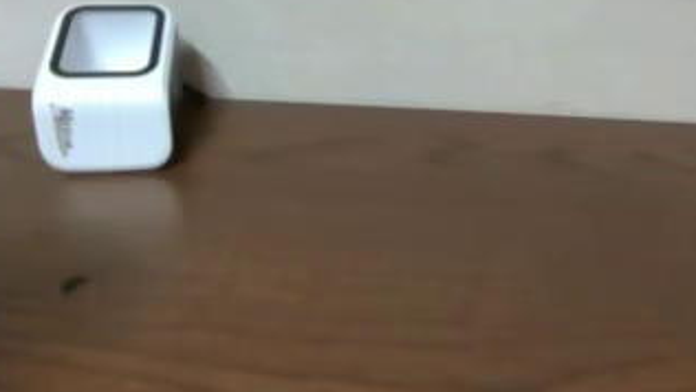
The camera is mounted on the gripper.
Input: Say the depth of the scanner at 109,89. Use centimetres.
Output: 47.9 centimetres
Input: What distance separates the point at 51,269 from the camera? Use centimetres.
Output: 41.7 centimetres
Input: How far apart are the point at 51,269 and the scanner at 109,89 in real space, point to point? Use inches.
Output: 5.0 inches
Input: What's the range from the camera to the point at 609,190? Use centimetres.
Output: 48.7 centimetres
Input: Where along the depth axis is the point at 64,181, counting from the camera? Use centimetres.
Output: 50.1 centimetres
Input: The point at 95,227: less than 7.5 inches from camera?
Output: no
